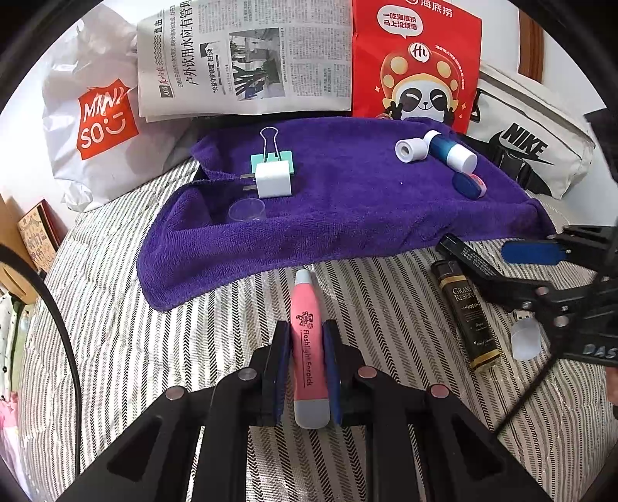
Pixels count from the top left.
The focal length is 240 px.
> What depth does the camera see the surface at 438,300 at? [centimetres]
13.5 centimetres from the camera.
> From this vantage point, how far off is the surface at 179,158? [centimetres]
Close to 27.1 centimetres.
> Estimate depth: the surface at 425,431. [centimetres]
About 5.7 centimetres.
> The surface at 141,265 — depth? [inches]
I'd say 4.9 inches.
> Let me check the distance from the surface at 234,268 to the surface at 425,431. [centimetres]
Around 13.2 centimetres, point to point.
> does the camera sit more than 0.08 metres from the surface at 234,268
yes
